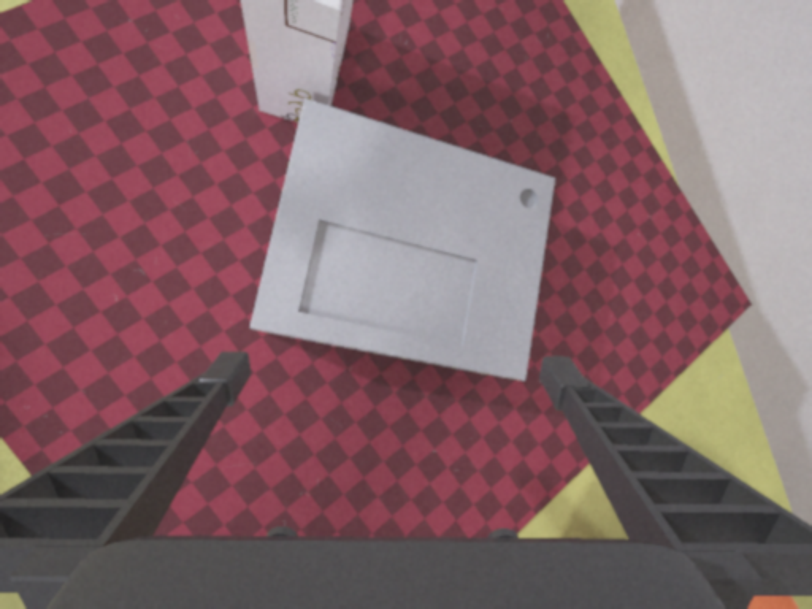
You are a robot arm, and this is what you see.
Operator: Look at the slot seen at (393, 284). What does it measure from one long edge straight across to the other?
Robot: 1.8 in
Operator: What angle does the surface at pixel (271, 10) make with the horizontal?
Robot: 90 degrees
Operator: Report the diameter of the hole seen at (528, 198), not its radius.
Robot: 0.4 in
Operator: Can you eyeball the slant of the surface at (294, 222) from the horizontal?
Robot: 0 degrees
